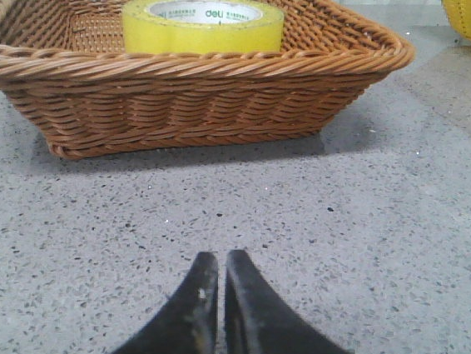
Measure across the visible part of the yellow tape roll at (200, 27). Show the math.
True size ≈ 10.4 cm
Edge pixels: (123, 26), (282, 26)
Apparent size = 282 - 123 = 159 px
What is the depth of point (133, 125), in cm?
21.3
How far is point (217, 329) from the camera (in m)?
0.07
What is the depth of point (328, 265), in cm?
18.5
